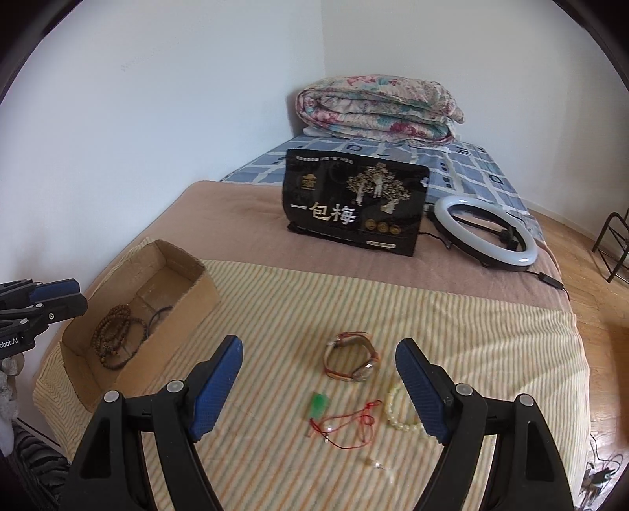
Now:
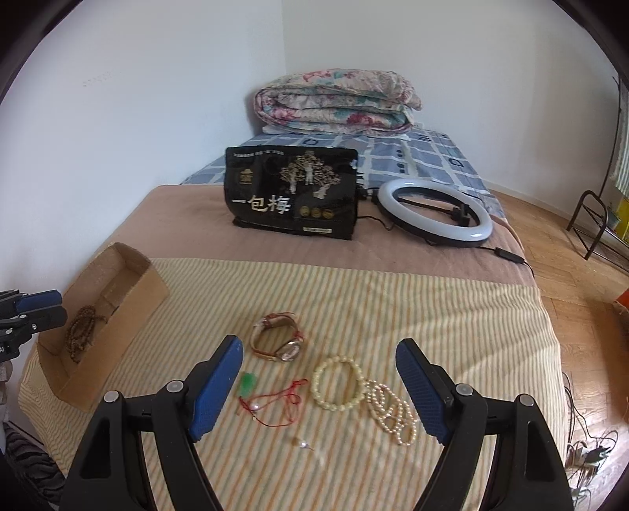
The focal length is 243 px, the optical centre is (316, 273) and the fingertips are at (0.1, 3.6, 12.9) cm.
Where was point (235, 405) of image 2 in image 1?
[305, 427]
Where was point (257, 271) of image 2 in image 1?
[322, 284]
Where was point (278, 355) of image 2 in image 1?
[355, 376]
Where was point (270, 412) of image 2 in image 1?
[343, 433]
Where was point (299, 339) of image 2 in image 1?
[376, 361]
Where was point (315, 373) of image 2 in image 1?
[389, 394]
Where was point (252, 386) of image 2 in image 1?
[324, 407]
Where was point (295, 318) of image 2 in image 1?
[368, 337]
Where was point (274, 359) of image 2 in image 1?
[348, 380]
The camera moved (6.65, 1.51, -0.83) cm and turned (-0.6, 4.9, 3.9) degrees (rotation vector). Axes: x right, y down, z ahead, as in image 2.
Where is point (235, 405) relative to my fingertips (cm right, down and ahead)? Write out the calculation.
In image 1: (305, 427)
Lens distortion: too large to triangulate
Depth by eye ≈ 21.7 cm
Right of the camera ≈ -8.6 cm
Down from the camera ≈ 13.9 cm
From the fingertips = (right, down, depth) − fingertips = (-8.6, 13.9, 21.7) − (0.1, 3.6, 12.9) = (-8.7, 10.3, 8.8) cm
If I closed now, would that point be between the fingertips? no
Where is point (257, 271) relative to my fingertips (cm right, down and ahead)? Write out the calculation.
In image 1: (322, 284)
Lens distortion: small
Corrected for the turn = (322, 284) rotated by (0.6, -4.9, -3.9) degrees = (302, 282)
Parallax in x = 302 − 257 = 45 px
Pixels from centre = 302 − 316 = -14 px
Depth = (focal length × move right − pixels from centre × move ahead) ÷ parallax = (243 × 6.65 − (-14) × (-0.83)) ÷ 45 = (1615.95 − 11.62) ÷ 45 = 1604.33 ÷ 45 = 35.7 cm
Right of the camera ≈ -8.9 cm
Down from the camera ≈ -0.3 cm
From the fingertips = (right, down, depth) − fingertips = (-8.9, -0.3, 35.7) − (0.1, 3.6, 12.9) = (-9.0, -3.9, 22.8) cm
If I closed now, would that point be between the fingertips? no
